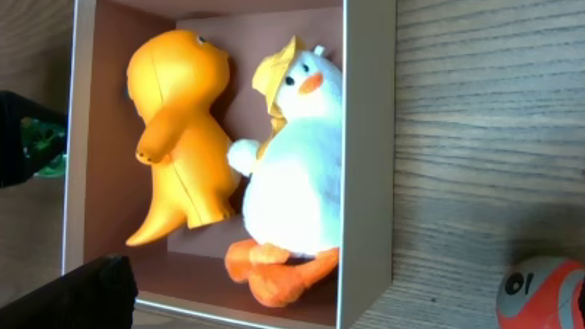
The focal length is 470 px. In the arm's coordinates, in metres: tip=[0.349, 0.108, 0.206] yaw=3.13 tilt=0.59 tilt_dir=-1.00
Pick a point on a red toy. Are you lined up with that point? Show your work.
Red toy: pixel (540, 287)
Spot straight below the gripper: (469, 182)
Offset right in the image ≈ 0.040 m
Offset up in the image ≈ -0.045 m
Image right, in the arm's axes = (cos(yaw), sin(yaw)) = (cos(3.13), sin(3.13)) = (-1.000, 0.012)
Image up, in the arm's axes = (-sin(yaw), cos(yaw)) = (-0.012, -1.000)
Move = offset right * image right + offset up * image up = 0.040 * (-1.000, 0.012) + (-0.045) * (-0.012, -1.000) = (-0.039, 0.045) m
Goal = tip + move = (0.349, 0.108) + (-0.039, 0.045) = (0.310, 0.153) m
Distance to move = sqrt((-0.039)^2 + 0.045^2) = 0.060 m
Lined up (within 0.02 m)? 0.060 >= 0.02, so no
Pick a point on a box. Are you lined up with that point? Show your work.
Box: pixel (249, 6)
Spot straight below the gripper: (469, 182)
Offset right in the image ≈ -0.151 m
Offset up in the image ≈ 0.119 m
Image right, in the arm's axes = (cos(yaw), sin(yaw)) = (cos(3.13), sin(3.13)) = (-1.000, 0.012)
Image up, in the arm's axes = (-sin(yaw), cos(yaw)) = (-0.012, -1.000)
Move = offset right * image right + offset up * image up = -0.151 * (-1.000, 0.012) + 0.119 * (-0.012, -1.000) = (0.150, -0.121) m
Goal = tip + move = (0.349, 0.108) + (0.150, -0.121) = (0.499, -0.013) m
Distance to move = sqrt(0.150^2 + (-0.121)^2) = 0.193 m
Lined up (within 0.02 m)? 0.193 >= 0.02, so no
